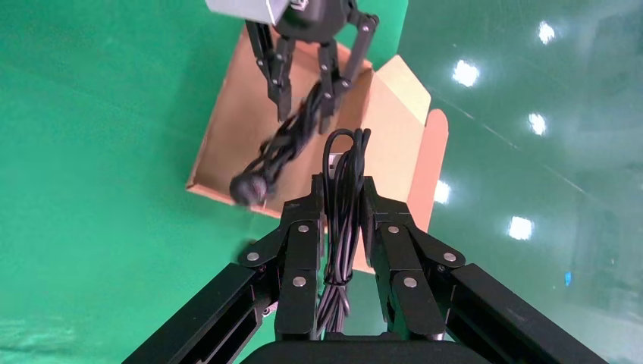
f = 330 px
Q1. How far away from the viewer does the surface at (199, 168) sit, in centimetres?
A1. 39.6 centimetres

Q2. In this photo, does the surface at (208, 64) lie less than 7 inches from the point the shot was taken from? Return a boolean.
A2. false

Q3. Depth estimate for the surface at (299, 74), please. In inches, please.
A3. 18.3 inches

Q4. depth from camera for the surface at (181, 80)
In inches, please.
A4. 15.4 inches

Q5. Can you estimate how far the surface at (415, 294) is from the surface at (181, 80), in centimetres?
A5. 39.6 centimetres

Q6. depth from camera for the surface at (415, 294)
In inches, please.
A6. 3.2 inches

